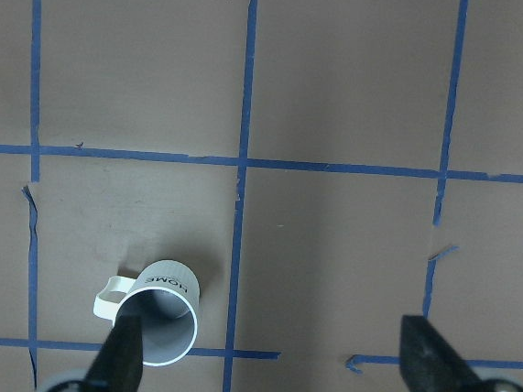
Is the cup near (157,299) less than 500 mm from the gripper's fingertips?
yes
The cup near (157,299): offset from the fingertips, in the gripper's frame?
left: 108 mm, down: 134 mm, forward: 340 mm
